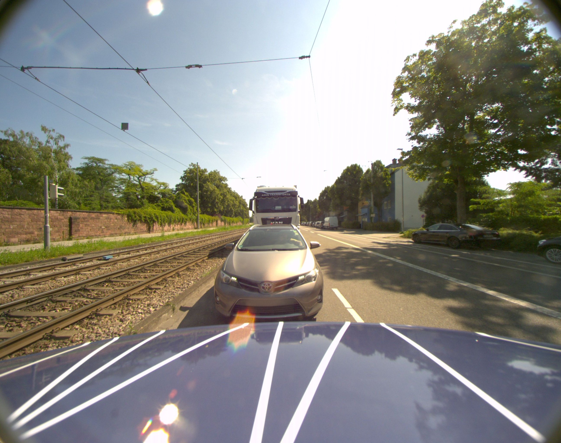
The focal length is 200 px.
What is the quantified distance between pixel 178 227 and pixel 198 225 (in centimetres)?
632

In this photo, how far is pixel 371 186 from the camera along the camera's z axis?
30.2m

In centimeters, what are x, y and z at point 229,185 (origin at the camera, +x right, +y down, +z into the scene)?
(-1727, -1265, 6482)

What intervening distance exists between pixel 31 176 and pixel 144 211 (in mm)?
23268

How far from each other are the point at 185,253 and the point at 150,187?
39.2 metres

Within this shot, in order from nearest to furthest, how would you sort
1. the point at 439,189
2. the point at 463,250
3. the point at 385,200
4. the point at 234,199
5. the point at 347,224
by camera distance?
the point at 463,250
the point at 439,189
the point at 385,200
the point at 347,224
the point at 234,199

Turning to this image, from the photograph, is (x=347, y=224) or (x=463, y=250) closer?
(x=463, y=250)

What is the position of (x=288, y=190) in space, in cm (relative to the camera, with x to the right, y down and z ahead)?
(35, -179, 1049)

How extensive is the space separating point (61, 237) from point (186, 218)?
56.6 ft

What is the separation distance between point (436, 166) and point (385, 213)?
22895 mm

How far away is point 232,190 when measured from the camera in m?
74.5

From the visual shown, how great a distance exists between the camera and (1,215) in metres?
10.2

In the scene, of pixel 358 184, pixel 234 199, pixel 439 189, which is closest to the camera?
pixel 439 189

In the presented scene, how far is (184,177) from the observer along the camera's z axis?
54807mm

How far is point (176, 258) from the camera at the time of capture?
887 cm

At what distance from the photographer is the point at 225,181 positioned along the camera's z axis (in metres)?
62.6

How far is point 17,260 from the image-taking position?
671cm

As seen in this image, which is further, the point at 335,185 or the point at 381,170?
the point at 335,185

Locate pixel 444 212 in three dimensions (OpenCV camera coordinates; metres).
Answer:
(15.85, -1.13, 19.18)

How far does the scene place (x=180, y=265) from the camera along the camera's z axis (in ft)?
25.7

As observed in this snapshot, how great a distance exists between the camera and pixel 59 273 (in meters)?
6.60

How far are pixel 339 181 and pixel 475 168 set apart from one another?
94.8ft
